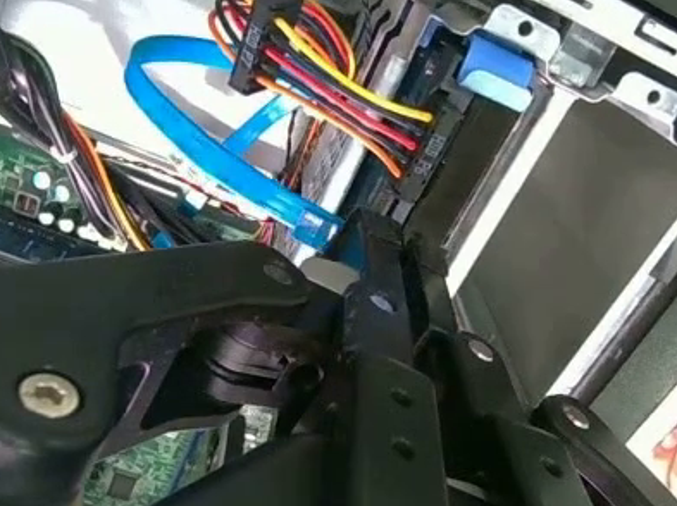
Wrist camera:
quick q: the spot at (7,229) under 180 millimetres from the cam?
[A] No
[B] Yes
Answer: [A] No
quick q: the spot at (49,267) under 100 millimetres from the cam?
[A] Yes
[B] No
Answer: [A] Yes
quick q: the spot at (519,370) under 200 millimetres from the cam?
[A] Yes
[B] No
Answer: [B] No
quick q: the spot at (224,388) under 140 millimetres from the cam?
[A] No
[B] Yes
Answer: [B] Yes
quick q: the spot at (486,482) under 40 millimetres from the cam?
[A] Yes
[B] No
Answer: [B] No
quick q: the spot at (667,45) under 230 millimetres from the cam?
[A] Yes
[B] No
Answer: [A] Yes
